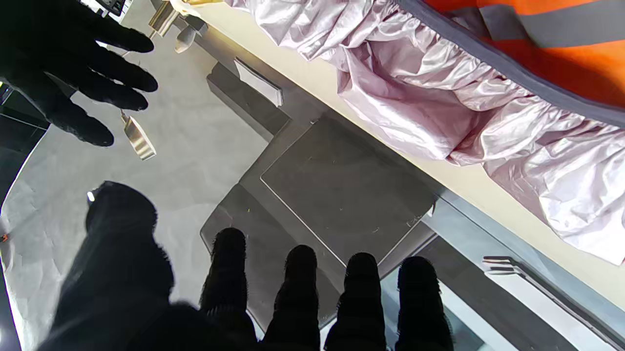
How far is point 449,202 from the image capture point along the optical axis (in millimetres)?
487

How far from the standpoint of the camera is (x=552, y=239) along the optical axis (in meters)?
0.351

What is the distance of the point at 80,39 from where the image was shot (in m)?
0.209

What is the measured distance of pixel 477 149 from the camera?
19.9 centimetres

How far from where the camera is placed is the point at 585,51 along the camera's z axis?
0.441 feet

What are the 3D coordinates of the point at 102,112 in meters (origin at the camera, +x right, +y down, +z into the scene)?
(-0.685, -0.237, 0.916)

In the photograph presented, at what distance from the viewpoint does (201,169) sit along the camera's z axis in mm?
729

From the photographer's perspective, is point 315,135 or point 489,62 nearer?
point 489,62

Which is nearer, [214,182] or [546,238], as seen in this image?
[546,238]

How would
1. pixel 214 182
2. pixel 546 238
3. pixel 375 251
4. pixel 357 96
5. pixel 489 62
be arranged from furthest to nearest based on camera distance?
1. pixel 214 182
2. pixel 375 251
3. pixel 546 238
4. pixel 357 96
5. pixel 489 62

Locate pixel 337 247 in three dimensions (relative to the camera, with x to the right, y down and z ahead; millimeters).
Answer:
(72, 131, 524)

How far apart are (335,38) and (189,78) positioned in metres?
0.768

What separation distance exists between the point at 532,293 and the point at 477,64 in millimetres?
447

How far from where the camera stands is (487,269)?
450mm

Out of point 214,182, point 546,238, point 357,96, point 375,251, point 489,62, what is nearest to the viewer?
point 489,62

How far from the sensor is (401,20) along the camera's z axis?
18.1 cm

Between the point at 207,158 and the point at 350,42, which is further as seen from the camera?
the point at 207,158

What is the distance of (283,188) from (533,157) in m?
0.465

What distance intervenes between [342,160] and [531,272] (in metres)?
0.373

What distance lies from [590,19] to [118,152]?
102.0cm

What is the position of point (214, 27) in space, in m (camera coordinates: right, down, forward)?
(-0.233, -0.414, 0.713)

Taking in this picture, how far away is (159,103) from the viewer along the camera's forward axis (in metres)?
0.849

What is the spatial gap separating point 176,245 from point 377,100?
2.122 ft
